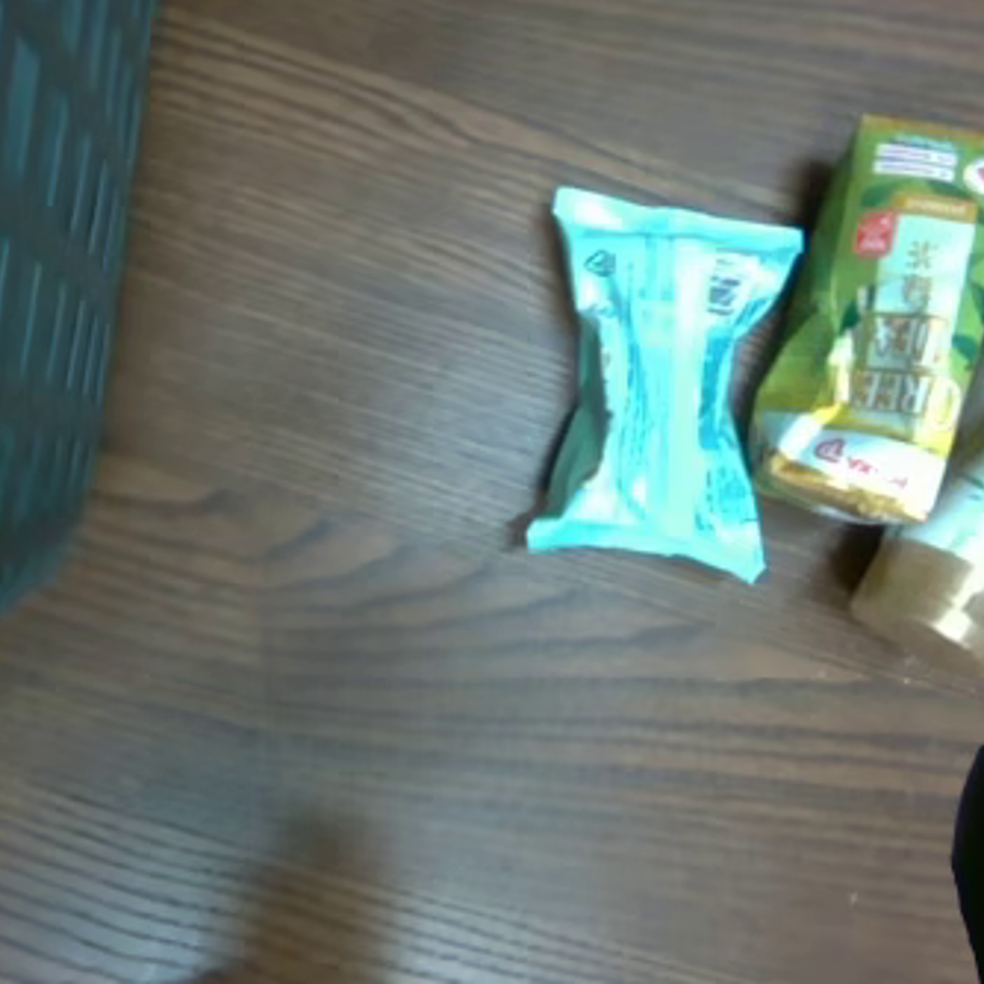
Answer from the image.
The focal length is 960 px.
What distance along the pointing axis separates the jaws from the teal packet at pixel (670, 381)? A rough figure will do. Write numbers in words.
two hundred thirty-three millimetres
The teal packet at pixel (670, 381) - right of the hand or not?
yes
